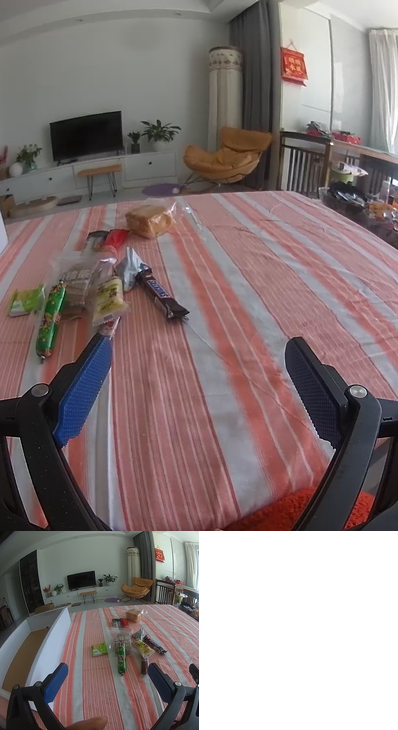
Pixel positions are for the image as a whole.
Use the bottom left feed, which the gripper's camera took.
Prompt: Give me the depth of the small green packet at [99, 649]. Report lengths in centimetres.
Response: 31.9 cm

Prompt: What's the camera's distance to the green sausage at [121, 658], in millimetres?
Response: 257 mm

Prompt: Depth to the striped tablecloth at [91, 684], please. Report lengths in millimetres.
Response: 224 mm

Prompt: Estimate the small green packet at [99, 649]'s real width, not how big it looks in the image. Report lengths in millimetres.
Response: 52 mm

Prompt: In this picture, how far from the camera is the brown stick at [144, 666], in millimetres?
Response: 241 mm

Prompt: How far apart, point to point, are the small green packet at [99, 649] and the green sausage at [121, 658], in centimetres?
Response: 9.3 cm

